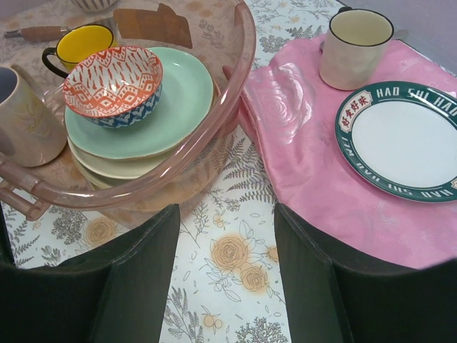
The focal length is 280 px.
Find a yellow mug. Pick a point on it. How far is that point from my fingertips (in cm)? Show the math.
Where the fingertips would meet: pixel (226, 210), depth ≈ 14.9 cm
Yellow mug: pixel (88, 39), depth ≈ 43.4 cm
Forward = object depth − fingertip depth = 43.4 − 14.9 = 28.5 cm
Right of the fingertips ≈ -21.9 cm
Down from the fingertips ≈ -23.0 cm
Total distance = √(forward² + right² + down²) = √(28.5² + (-21.9)² + (-23.0)²) = 42.7 cm
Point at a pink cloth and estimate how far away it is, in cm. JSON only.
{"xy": [288, 116], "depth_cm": 42.1}
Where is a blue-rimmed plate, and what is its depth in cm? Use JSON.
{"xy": [395, 126], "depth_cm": 40.0}
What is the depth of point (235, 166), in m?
0.398
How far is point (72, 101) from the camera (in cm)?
31.8
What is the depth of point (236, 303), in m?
0.311
